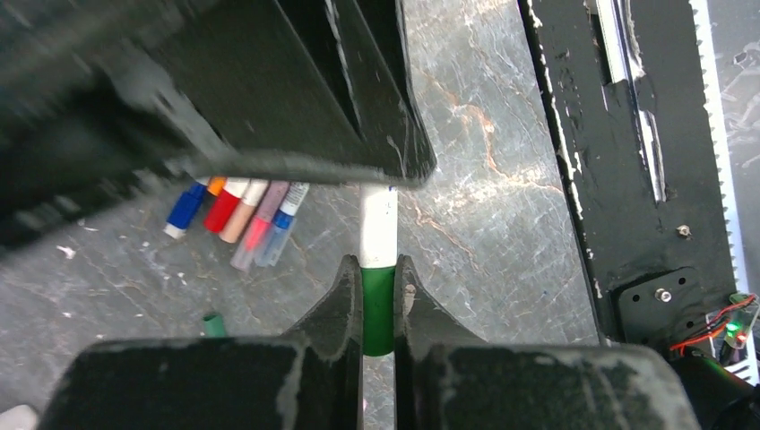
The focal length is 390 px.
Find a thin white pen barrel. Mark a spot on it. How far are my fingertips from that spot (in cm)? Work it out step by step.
Where the fingertips would meet: pixel (380, 264), depth ≈ 14.9 cm
Thin white pen barrel: pixel (378, 208), depth ≈ 12.1 cm
Forward = object depth - fingertip depth = 12.1 - 14.9 = -2.8 cm
Right of the fingertips ≈ 0.0 cm
Down from the fingertips ≈ -2.1 cm
Total distance = √(forward² + right² + down²) = √((-2.8)² + 0.0² + (-2.1)²) = 3.5 cm
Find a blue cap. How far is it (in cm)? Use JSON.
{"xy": [191, 199], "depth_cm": 25.5}
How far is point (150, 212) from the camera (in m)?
0.265
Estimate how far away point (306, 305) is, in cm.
28.8
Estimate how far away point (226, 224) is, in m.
0.263
